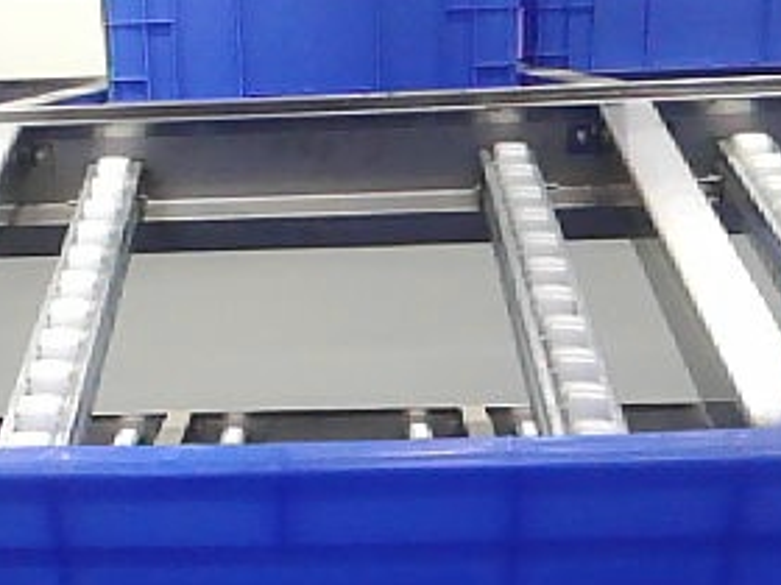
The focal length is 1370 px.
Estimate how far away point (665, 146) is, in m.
0.969
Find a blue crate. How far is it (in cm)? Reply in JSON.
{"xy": [408, 6], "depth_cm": 139.6}
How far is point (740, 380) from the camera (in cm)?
69.4
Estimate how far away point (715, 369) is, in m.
0.725
